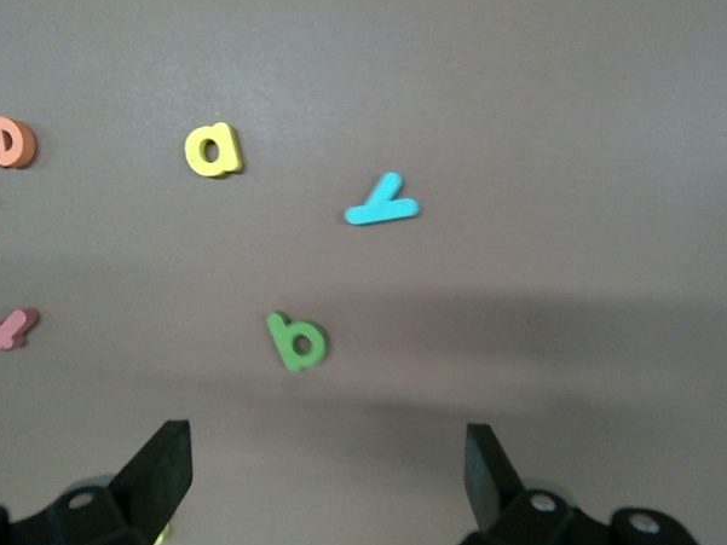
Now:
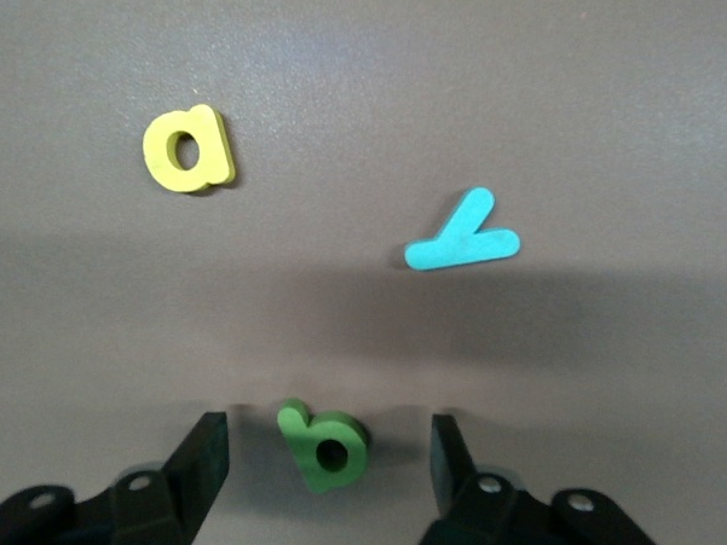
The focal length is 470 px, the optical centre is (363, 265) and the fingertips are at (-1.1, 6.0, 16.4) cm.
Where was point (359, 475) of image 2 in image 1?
[319, 357]
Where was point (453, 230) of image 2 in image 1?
[375, 199]
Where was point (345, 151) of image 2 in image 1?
[310, 150]
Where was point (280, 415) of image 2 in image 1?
[268, 318]
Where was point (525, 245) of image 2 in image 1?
[423, 208]
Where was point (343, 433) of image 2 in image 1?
[309, 330]
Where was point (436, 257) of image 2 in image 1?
[364, 217]
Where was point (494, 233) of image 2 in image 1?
[401, 201]
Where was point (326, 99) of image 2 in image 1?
[298, 118]
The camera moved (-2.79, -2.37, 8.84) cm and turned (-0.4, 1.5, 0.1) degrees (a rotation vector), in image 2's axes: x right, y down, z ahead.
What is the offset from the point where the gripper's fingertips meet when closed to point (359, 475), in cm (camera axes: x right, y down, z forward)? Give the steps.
Match in image 1: (319, 357)
Lens distortion: small
Without the rotation = (319, 357) rotated by (0.4, -1.5, -0.1) degrees = (307, 354)
Parallax in y = 354 - 475 = -121 px
Pixels from centre = 354 - 265 = 89 px
Depth = (focal length · move down - pixels from centre · move ahead) / parallax = (470 · (-2.37) - 89 · 8.84) / (-121) = (-1113.9 - 786.76) / (-121) = -1900.66 / (-121) = 15.7 cm
Right of the camera = (x - centre x) · depth / focal length = (359 - 363) · 15.7 / 470 = -0.1 cm
Down from the camera = (y - centre y) · depth / focal length = (475 - 265) · 15.7 / 470 = 7.0 cm
From the fingertips = (right, down, depth) - fingertips = (-0.1, 7.0, 15.7) - (-1.1, 6.0, 16.4) = (1.0, 1.0, -0.7) cm
Between the fingers? maybe
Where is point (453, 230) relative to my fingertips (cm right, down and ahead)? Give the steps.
Match in image 1: (375, 199)
Lens distortion: small
Without the rotation = (375, 199) rotated by (0.4, -1.5, -0.1) degrees = (363, 196)
Parallax in x = 363 - 453 = -90 px
Pixels from centre = 363 - 363 = 0 px
Depth = (focal length · move right - pixels from centre · move ahead) / parallax = (470 · (-2.79) - 0 · 8.84) / (-90) = (-1311.3 - 0) / (-90) = -1311.3 / (-90) = 14.6 cm
Right of the camera = (x - centre x) · depth / focal length = (453 - 363) · 14.6 / 470 = 2.8 cm
Down from the camera = (y - centre y) · depth / focal length = (230 - 265) · 14.6 / 470 = -1.1 cm
From the fingertips = (right, down, depth) - fingertips = (2.8, -1.1, 14.6) - (-1.1, 6.0, 16.4) = (3.9, -7.1, -1.8) cm
Between the fingers? no
